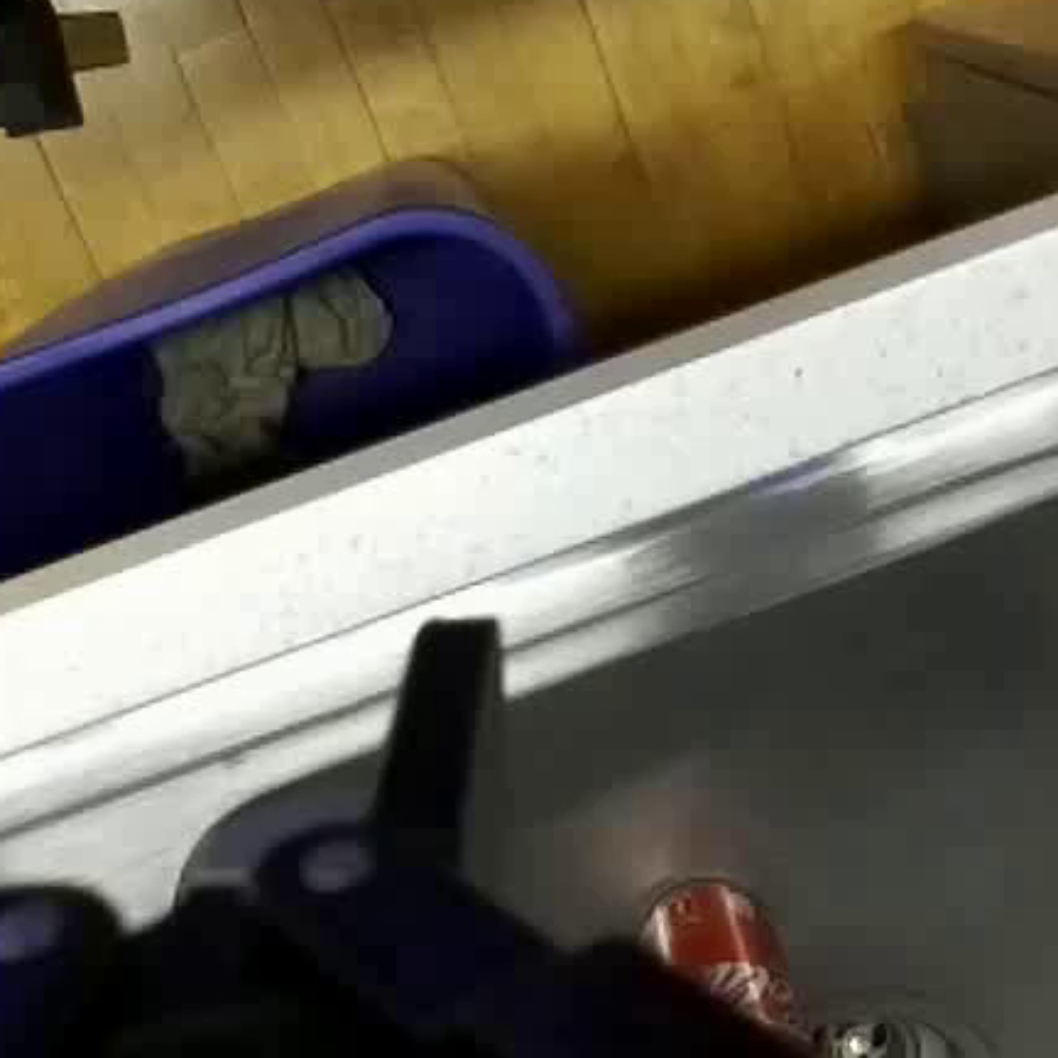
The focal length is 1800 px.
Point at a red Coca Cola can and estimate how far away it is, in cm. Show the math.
Pixel: (701, 926)
Endpoints: (659, 897), (791, 986)
Span in pixels = sqrt((791 - 659)^2 + (986 - 897)^2) = 159 px
Actual span ≈ 6.5 cm
Depth = focal length * actual span / span in pixels = 1800 * 6.5 / 159 = 73.6 cm
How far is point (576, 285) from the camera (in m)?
1.386
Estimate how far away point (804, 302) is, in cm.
50.8
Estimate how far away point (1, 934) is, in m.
0.106
